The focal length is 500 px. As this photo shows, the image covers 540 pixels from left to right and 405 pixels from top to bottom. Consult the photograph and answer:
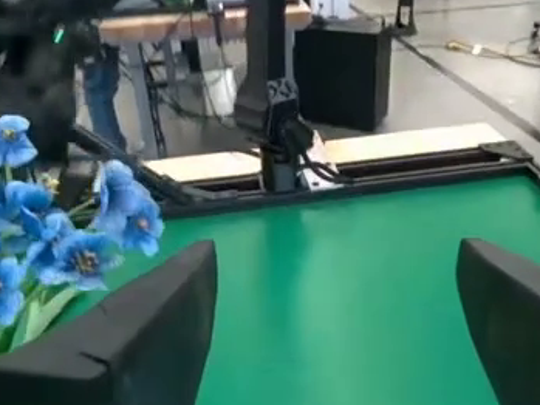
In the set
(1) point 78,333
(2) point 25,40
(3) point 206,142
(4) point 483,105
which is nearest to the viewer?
(1) point 78,333

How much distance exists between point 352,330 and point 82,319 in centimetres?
47.2

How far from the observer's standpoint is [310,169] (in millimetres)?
720

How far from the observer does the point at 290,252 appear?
24.77 inches

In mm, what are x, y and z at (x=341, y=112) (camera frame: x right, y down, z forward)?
(394, -500, 2728)

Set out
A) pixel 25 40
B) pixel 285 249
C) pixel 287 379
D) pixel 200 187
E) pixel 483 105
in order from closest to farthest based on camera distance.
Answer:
pixel 25 40 → pixel 287 379 → pixel 285 249 → pixel 200 187 → pixel 483 105

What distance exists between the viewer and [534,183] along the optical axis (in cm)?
71.2

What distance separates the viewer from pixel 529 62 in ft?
11.138

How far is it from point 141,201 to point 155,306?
0.727 feet

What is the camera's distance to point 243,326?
532 millimetres

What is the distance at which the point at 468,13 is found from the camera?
15.095 ft

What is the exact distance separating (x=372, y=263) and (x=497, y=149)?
0.329 metres

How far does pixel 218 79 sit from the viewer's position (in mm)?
2769

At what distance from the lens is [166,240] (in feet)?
2.207

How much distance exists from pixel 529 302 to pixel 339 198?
64.7 centimetres

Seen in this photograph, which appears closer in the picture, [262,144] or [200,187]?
[262,144]

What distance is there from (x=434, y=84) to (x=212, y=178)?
9.205 ft

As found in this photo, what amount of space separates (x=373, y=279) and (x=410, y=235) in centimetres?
9.7

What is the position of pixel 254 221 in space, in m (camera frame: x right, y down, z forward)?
(-0.021, 0.026, 0.690)

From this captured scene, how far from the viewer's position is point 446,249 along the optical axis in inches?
23.95

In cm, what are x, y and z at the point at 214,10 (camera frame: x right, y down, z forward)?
(-19.7, -68.6, 175.5)

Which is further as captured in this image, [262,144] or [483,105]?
[483,105]

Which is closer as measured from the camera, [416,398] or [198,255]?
[198,255]
